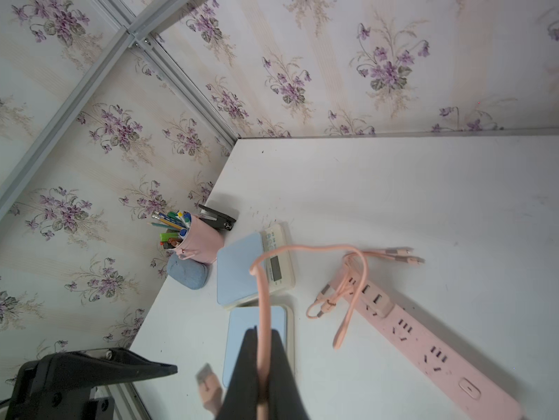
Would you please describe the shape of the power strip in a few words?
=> A long, narrow rectangular bar
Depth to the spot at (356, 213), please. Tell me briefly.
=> Maybe 0.469 metres.
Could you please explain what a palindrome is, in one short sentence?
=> A palindrome is a word or phrase that reads the same forwards and backwards.
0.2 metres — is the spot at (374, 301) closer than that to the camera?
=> no
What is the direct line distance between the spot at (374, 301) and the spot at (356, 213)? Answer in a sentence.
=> I get 0.157 metres.
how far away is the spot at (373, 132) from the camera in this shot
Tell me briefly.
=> Depth: 0.556 metres.
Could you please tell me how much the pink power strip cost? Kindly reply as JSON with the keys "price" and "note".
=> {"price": null, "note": "The photo can't show what the power strip cost."}
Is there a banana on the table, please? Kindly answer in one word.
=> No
